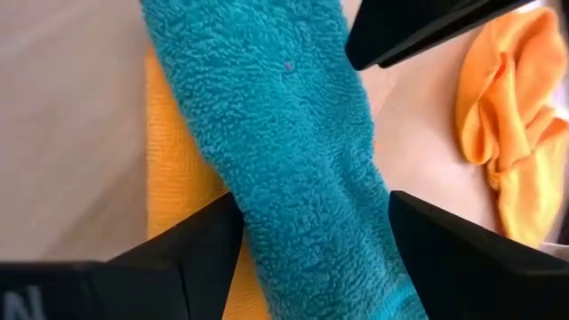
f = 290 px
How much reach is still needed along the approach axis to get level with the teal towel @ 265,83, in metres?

roughly 0.010 m

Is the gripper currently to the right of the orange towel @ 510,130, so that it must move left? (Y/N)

N

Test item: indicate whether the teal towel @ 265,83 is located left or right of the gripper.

left

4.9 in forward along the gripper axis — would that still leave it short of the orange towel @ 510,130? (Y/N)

Y

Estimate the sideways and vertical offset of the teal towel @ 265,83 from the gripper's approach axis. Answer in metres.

0.016 m to the left and 0.046 m up

